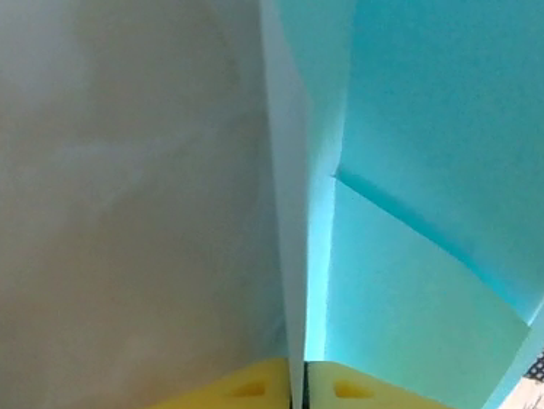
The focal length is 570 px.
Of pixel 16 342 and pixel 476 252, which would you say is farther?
pixel 476 252

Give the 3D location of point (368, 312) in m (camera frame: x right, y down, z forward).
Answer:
(0.018, 0.020, 0.107)

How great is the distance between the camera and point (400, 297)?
0.345 feet

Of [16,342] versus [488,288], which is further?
[488,288]

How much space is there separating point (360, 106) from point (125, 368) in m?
0.056

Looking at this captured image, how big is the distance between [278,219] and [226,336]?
0.069 ft

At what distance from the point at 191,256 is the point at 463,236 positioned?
4.6cm

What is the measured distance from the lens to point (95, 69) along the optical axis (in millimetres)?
72

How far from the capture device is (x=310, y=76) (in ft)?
0.301

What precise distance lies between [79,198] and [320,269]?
4.7 centimetres

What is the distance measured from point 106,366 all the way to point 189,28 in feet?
0.159

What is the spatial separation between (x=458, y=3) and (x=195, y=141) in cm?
4.4

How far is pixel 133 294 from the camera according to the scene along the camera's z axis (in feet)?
0.270

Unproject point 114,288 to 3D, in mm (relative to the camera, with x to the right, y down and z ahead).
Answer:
(-22, 12, 80)

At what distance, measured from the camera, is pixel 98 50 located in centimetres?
7.1

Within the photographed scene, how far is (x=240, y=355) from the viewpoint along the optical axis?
0.319ft

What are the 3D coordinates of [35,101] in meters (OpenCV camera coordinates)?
(-0.028, -0.012, 0.068)

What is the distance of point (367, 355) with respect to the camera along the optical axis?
0.362 ft

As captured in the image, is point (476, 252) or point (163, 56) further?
point (476, 252)

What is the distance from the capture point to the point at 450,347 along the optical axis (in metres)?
0.105

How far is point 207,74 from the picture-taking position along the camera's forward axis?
0.082 metres
